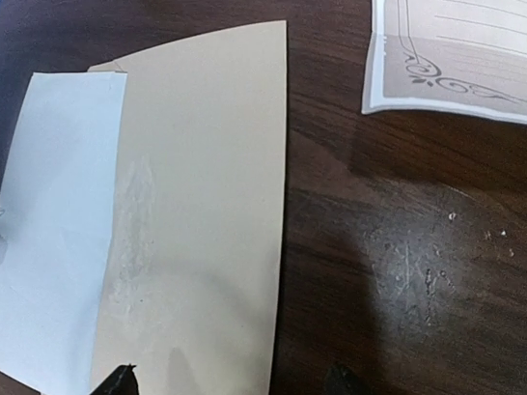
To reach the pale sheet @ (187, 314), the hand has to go left.
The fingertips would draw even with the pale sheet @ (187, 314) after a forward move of 4.1 cm.
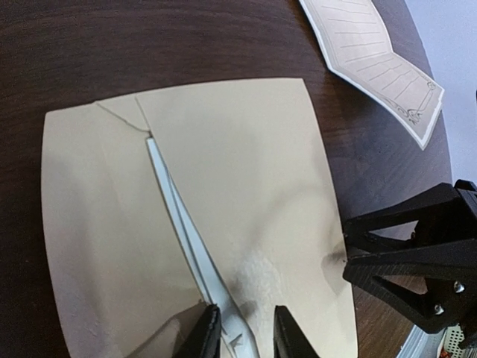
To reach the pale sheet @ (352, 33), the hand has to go right.
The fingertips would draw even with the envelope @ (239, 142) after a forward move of 4.1 cm.
